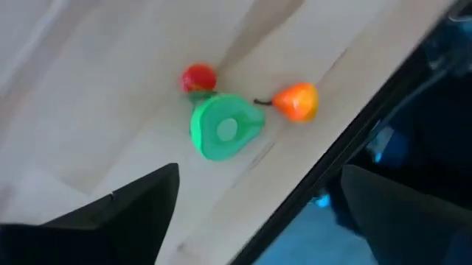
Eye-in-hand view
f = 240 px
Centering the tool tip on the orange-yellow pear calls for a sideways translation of 38 millimeters to the right.
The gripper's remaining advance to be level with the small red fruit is 96 millimeters.
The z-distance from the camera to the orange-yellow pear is 197 millimeters.
